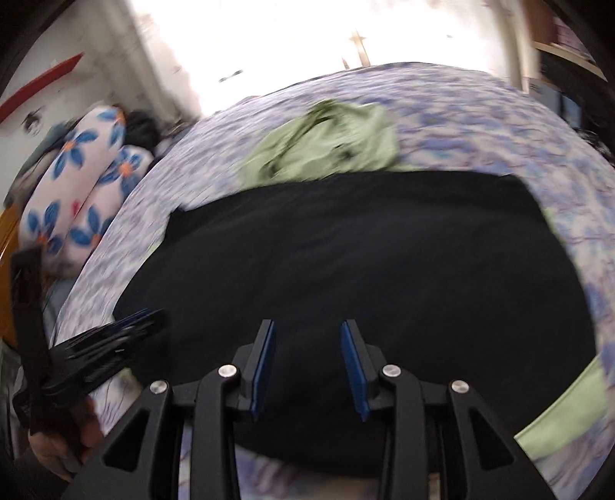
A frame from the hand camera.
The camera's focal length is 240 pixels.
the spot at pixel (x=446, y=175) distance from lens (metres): 0.219
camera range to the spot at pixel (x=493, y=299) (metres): 0.133
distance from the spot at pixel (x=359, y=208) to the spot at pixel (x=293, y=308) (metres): 0.121
